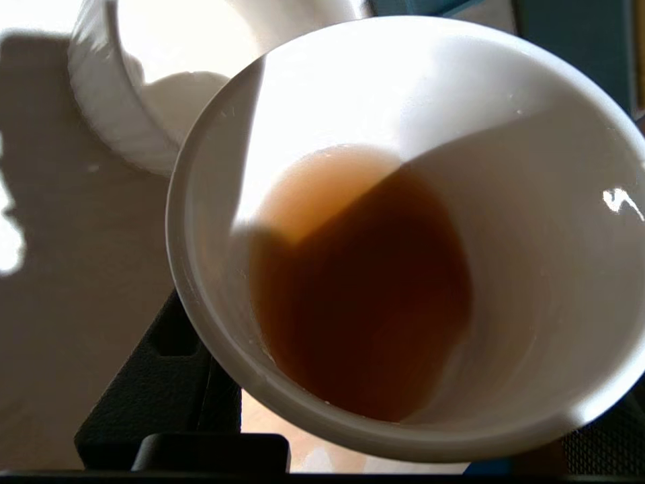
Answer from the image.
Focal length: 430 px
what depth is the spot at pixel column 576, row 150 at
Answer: The camera is 3.1 inches from the spot at pixel column 576, row 150.
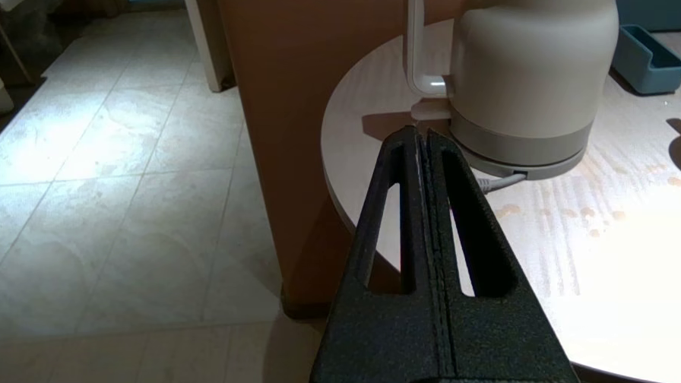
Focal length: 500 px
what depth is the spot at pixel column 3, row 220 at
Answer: The camera is 57.7 inches from the spot at pixel column 3, row 220.
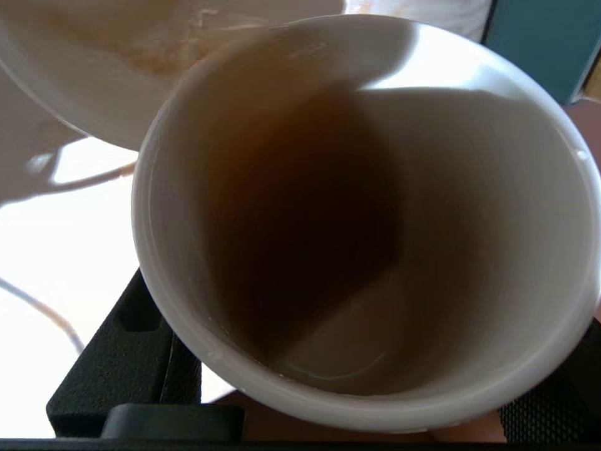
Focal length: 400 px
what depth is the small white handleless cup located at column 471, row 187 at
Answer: The camera is 3.4 inches from the small white handleless cup located at column 471, row 187.
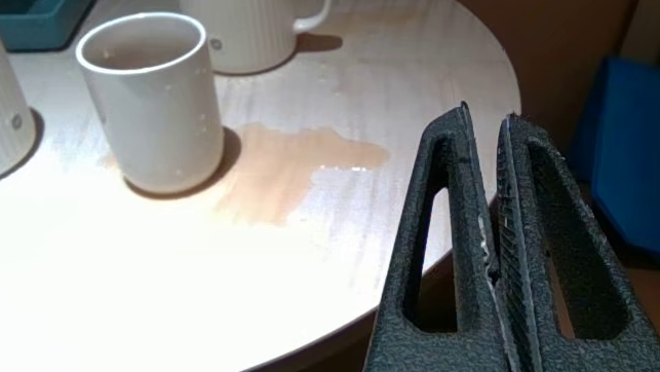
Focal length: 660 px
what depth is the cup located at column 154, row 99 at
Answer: The camera is 16.1 inches from the cup located at column 154, row 99.
